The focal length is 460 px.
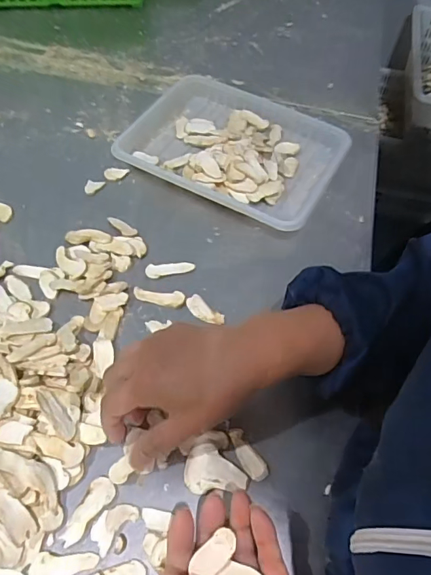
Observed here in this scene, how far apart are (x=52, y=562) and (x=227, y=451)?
15.8 cm

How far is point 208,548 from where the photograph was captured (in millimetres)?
325

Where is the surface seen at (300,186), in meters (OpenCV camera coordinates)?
(0.111, -0.131, 0.592)

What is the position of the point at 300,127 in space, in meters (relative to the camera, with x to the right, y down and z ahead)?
(0.120, -0.224, 0.639)

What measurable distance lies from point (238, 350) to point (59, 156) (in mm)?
410

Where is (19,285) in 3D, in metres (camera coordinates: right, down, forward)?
(-0.210, -0.002, 0.489)

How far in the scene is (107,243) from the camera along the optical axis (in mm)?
517

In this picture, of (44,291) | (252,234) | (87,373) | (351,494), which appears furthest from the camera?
(252,234)

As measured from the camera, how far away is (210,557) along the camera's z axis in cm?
32.3

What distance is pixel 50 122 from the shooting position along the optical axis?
646mm

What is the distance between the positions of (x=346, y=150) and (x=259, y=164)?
0.438ft

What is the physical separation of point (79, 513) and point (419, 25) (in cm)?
182.7

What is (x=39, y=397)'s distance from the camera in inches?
15.24

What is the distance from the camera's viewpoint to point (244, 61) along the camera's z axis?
774 mm

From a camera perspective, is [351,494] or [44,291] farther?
[44,291]

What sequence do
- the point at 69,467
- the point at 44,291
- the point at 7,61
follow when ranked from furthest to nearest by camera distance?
the point at 7,61
the point at 44,291
the point at 69,467

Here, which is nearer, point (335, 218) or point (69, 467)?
point (69, 467)

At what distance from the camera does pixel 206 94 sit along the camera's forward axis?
67.6 cm

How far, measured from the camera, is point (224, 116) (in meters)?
0.661

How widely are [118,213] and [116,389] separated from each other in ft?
0.843

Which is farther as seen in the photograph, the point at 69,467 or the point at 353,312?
the point at 69,467

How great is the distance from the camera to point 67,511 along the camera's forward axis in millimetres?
368

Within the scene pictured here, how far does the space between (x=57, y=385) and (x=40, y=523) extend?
4.36 inches
